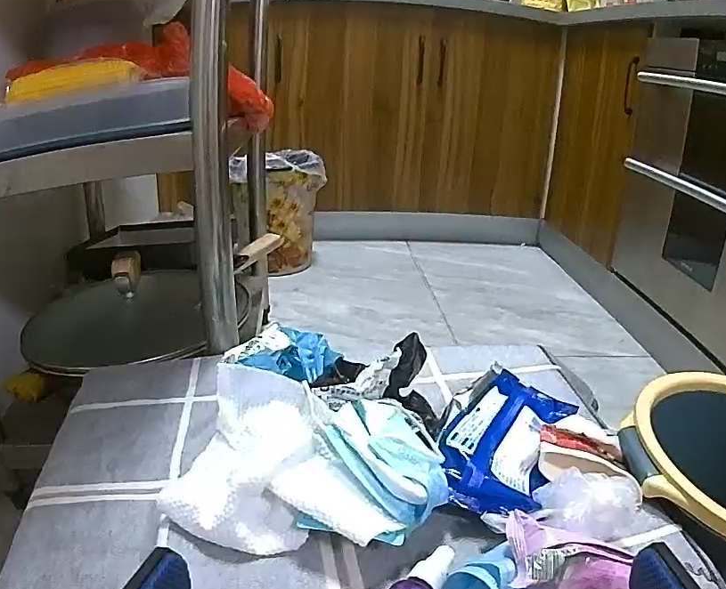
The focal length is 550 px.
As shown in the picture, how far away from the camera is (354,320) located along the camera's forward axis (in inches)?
47.49

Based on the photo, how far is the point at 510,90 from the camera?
156.4 centimetres

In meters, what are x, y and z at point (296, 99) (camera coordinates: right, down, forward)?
(-0.198, -0.578, 1.529)

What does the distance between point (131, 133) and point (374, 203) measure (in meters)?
1.23

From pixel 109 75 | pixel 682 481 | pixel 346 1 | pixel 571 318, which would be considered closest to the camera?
pixel 682 481

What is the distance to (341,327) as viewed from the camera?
117.2 cm

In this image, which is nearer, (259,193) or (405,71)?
(259,193)

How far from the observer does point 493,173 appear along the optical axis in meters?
1.67

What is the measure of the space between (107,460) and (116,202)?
96.0cm

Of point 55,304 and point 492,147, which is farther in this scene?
point 492,147

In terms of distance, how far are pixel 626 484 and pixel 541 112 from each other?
1.50 metres

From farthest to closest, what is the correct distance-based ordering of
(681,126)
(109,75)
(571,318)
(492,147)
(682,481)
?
(492,147) → (571,318) → (681,126) → (109,75) → (682,481)

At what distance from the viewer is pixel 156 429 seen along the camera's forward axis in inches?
17.78

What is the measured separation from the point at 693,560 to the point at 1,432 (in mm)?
780

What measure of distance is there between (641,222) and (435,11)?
0.85 metres

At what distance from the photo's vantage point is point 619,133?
122.4cm

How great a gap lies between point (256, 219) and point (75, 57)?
50.1 cm

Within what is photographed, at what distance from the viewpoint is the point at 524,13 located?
1.45 meters

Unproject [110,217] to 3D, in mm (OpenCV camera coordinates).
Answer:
(-577, -197, 1161)

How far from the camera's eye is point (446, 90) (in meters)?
1.55

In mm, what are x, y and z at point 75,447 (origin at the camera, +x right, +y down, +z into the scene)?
(-256, 122, 422)

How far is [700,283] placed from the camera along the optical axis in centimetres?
92.0
